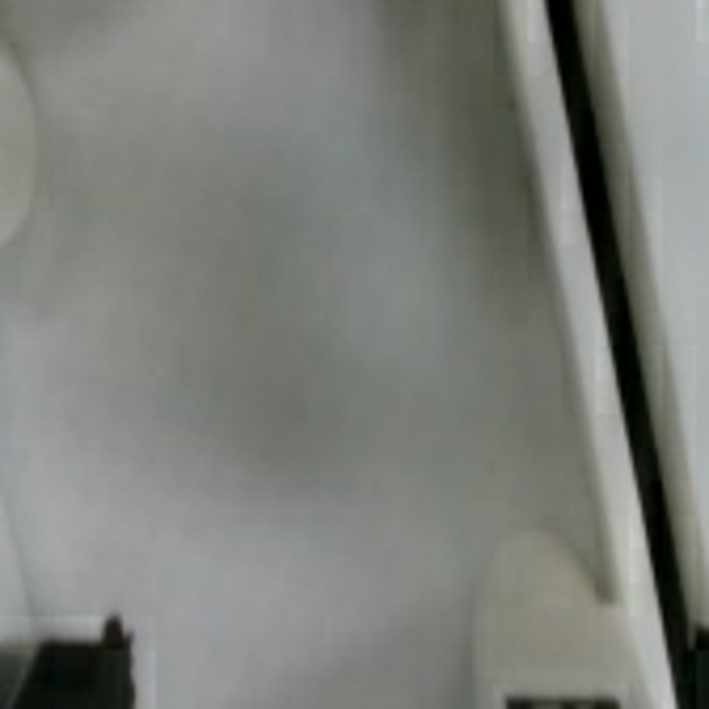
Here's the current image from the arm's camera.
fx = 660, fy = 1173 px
what is distance between the spot at pixel (200, 339) and the spot at pixel (411, 660)
Give it in centimetres. Round it. Leave out the unit.
7
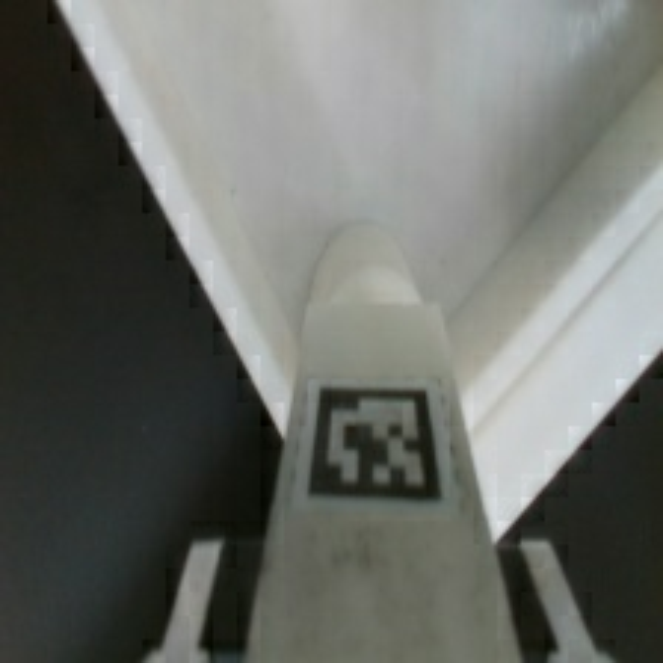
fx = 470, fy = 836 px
what is distance between the spot at pixel (611, 575) and the spot at pixel (288, 81)
Give it in centimetres. Round it. Leave out the unit.
16
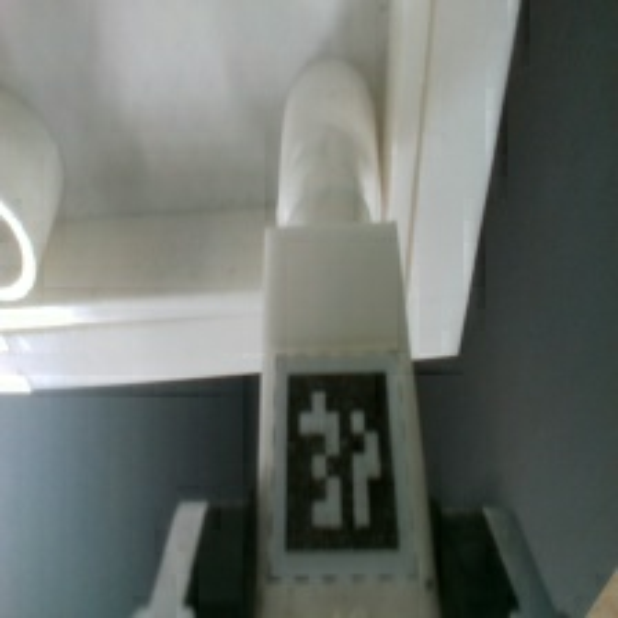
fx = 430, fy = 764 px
what is distance between the spot at pixel (142, 401) and the spot at pixel (120, 572)
Give it in centimetres. Round it. Leave out the unit.
14
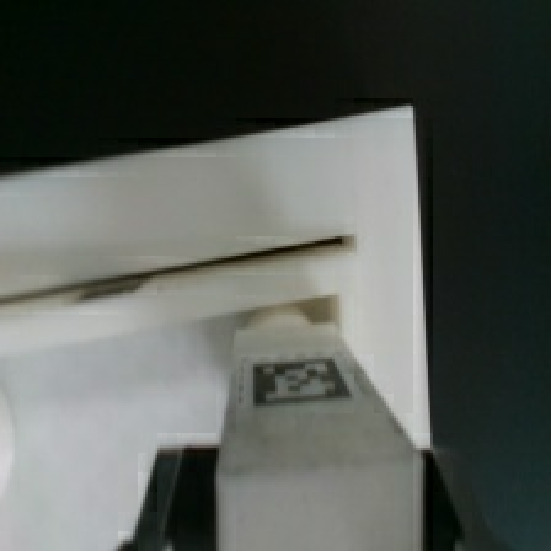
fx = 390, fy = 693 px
what is distance between the spot at pixel (352, 87) and the spot at pixel (404, 148)
Give it in centimetres. Round it. Leave out the unit.
3
